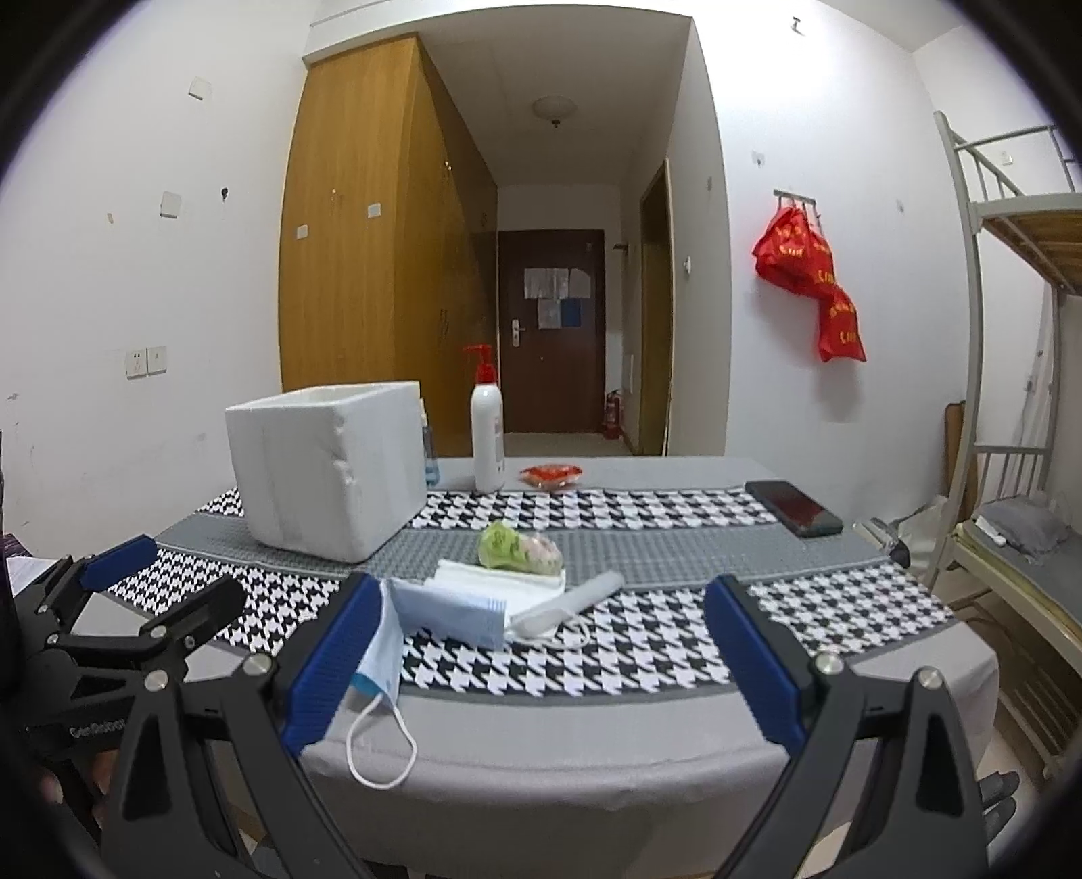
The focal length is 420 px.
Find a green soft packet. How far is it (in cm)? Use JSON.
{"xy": [518, 545], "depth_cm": 36.2}
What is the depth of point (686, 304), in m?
1.855
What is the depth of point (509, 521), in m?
0.487
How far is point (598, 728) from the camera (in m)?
0.202
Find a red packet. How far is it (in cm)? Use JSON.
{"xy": [552, 474], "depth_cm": 58.3}
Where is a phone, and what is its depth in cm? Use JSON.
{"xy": [795, 508], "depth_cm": 45.7}
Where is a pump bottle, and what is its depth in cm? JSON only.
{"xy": [487, 433], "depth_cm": 55.2}
